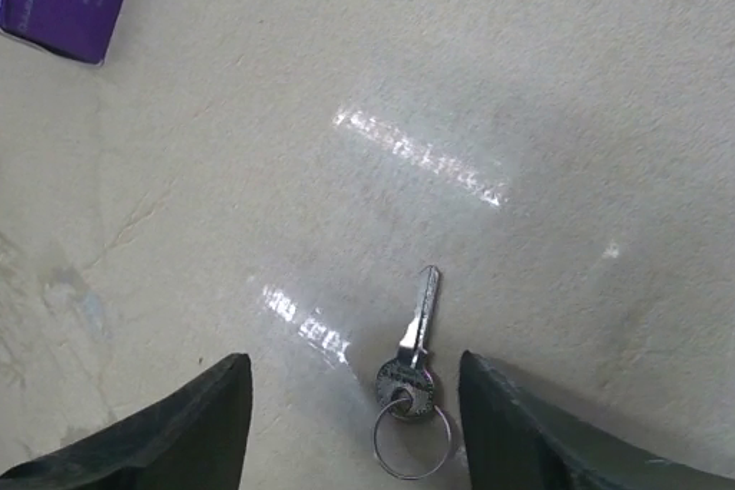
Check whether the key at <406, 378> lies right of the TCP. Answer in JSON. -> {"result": true}
